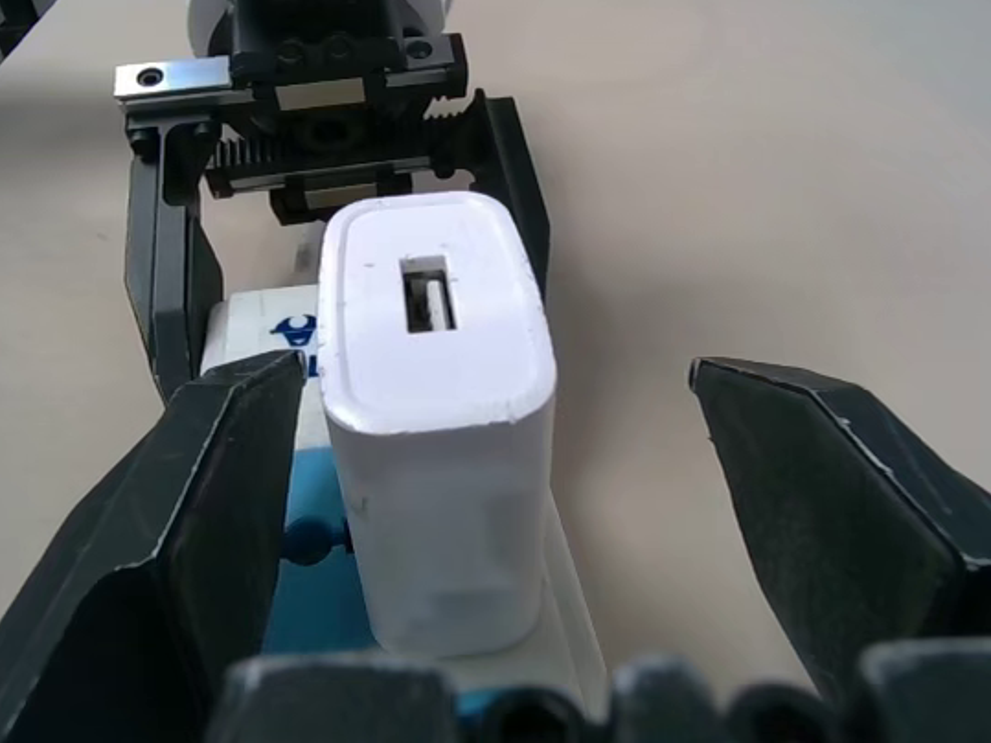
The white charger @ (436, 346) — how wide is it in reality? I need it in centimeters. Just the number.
2.5

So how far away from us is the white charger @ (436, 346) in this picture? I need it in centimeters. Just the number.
8.7

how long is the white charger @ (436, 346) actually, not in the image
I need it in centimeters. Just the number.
6.6

